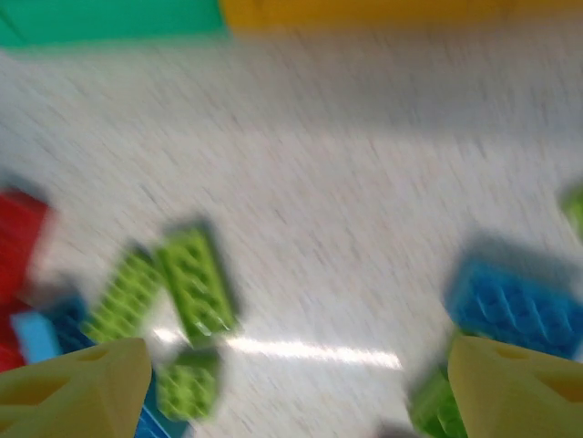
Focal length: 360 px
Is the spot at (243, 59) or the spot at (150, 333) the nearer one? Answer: the spot at (243, 59)
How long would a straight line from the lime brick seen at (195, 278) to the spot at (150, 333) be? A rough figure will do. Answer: about 2 inches
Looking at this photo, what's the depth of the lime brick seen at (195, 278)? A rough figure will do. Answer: about 8 inches
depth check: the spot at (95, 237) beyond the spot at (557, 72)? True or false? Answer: true
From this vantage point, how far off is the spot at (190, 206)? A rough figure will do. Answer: about 8 inches
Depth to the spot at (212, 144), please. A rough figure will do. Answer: about 8 inches
